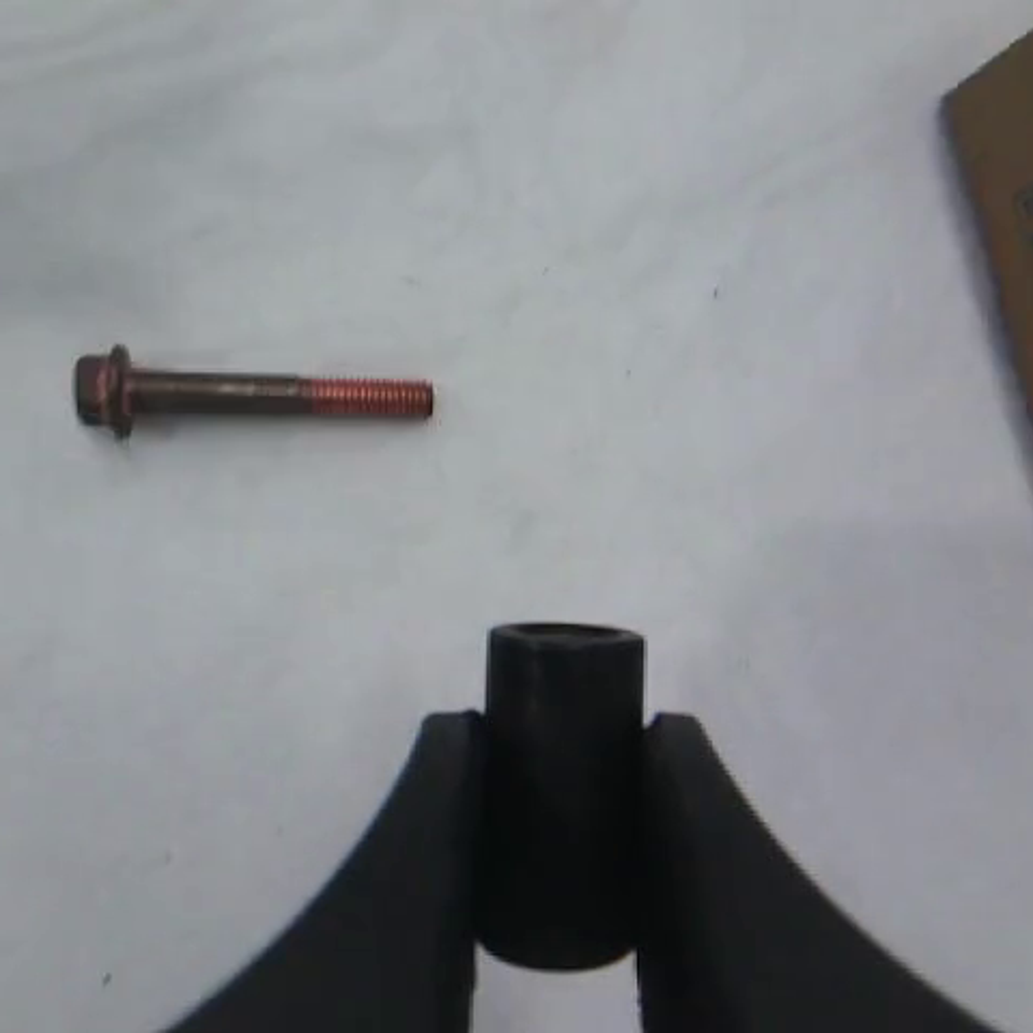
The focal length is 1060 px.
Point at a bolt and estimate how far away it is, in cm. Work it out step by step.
Position in the image: (117, 392)
Edge pixels: (76, 391), (433, 391)
Size in pixels = 433 - 76 = 357 px
Real size ~ 7.4 cm
Depth = focal length * real size / size in pixels = 1060 * 7.4 / 357 = 22.0 cm
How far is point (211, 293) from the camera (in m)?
0.237
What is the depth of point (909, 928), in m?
0.258
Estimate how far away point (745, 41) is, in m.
0.256
